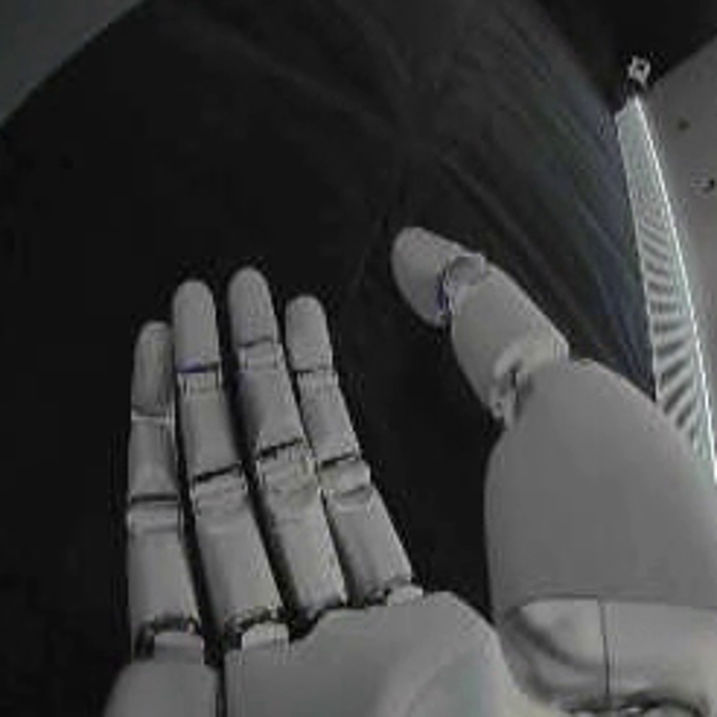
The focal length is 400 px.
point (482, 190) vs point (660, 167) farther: point (660, 167)
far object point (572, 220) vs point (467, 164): point (572, 220)
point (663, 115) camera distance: 2.0 meters
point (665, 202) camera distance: 1.8 meters
